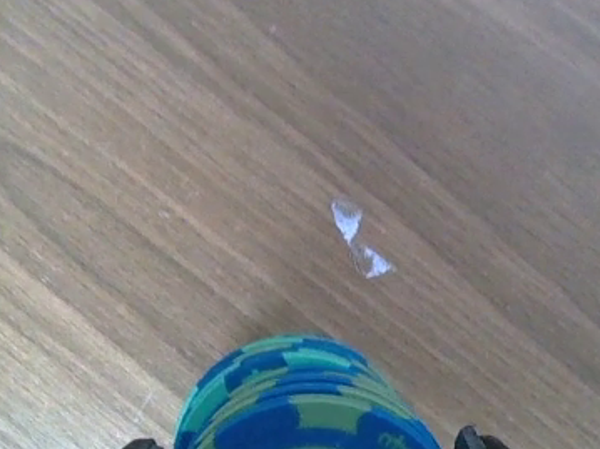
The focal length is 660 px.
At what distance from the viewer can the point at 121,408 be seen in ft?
0.423

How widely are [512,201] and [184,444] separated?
0.253 ft

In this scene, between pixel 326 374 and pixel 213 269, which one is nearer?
pixel 326 374

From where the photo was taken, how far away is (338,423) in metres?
0.083

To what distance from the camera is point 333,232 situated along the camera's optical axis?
0.130 meters

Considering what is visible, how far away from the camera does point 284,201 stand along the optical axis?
0.428 ft

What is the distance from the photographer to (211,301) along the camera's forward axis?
0.130m

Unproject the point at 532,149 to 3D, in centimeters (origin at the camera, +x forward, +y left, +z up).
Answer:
(13.0, -4.6, 1.5)

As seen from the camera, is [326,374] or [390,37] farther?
[390,37]

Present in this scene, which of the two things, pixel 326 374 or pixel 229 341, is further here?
pixel 229 341

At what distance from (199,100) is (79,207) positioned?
32 mm

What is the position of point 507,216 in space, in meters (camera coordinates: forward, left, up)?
(0.129, -0.041, 0.002)

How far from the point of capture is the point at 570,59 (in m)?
0.130

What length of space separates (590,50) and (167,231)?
92 millimetres

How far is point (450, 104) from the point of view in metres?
0.131

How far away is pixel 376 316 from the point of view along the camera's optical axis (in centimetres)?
12.9

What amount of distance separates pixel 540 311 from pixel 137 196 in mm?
83

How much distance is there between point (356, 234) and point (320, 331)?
0.067 ft

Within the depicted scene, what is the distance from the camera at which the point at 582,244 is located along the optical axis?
12.8 centimetres

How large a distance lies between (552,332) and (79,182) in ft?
0.324

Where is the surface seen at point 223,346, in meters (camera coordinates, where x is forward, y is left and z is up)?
(0.129, 0.015, -0.024)
